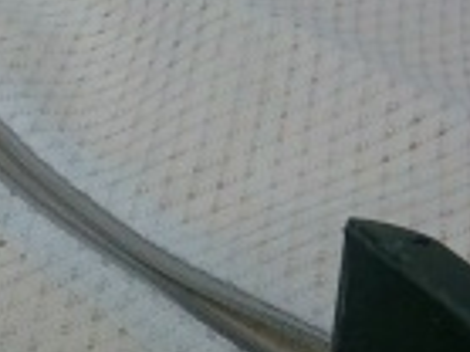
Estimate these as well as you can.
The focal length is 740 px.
Identify the one closer to the camera: the zipper at x=48, y=180 or the spot at x=404, y=19.
the zipper at x=48, y=180
what is distance of the spot at x=76, y=265 to the camera
Give it in cm.
16.3cm
Less than 30cm from the camera: is that where the spot at x=346, y=45 is? (yes/no)
yes
Determine whether the spot at x=76, y=22 or the spot at x=28, y=137 is closer to the camera.
the spot at x=28, y=137
